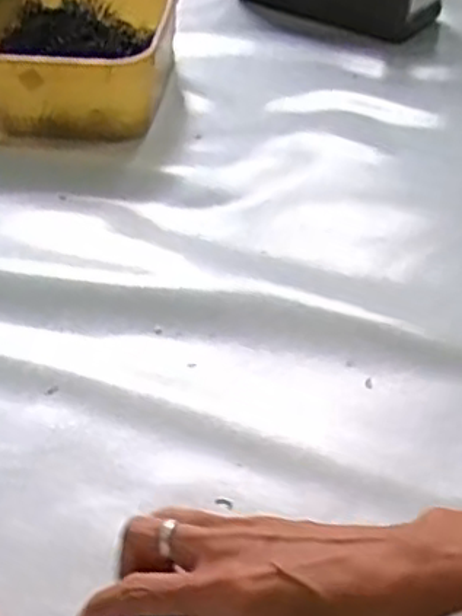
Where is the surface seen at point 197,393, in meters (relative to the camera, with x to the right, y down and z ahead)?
(-0.020, 0.052, 0.516)

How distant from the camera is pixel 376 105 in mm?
796

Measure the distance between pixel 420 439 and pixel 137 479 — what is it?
0.524ft

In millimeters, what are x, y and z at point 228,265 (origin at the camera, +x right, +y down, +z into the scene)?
(-3, -27, 615)

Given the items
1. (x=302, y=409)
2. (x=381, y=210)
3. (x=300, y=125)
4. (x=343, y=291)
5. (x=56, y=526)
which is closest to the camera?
(x=56, y=526)

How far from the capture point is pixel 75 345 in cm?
54.1

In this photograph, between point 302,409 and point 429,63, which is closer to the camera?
point 302,409

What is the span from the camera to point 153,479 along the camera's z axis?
45.1 centimetres

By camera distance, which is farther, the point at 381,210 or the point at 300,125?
the point at 300,125

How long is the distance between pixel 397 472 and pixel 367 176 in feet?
1.000

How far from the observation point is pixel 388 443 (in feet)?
1.583

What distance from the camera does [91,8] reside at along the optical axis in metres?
0.851

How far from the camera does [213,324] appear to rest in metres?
0.559

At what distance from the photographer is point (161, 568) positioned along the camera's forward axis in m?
0.358

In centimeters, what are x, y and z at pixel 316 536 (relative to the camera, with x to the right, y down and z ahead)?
(3.7, 9.7, 35.7)

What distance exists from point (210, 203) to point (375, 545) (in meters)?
0.376

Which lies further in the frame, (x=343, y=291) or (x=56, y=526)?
(x=343, y=291)

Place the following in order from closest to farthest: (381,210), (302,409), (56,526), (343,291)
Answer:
(56,526) → (302,409) → (343,291) → (381,210)

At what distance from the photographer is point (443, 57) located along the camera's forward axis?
87.5 centimetres

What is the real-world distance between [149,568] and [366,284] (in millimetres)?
283

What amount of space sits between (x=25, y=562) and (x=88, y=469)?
0.220 ft

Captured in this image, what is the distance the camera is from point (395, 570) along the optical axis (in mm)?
337

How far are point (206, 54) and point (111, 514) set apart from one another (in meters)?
0.589
